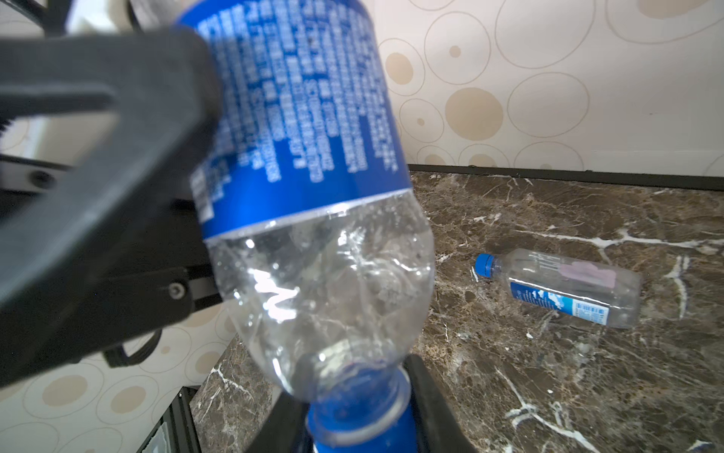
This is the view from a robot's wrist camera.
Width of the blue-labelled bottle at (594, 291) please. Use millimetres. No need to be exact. 58
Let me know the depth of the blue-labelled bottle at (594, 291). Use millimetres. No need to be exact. 265
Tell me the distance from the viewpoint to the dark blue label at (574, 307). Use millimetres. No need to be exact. 279
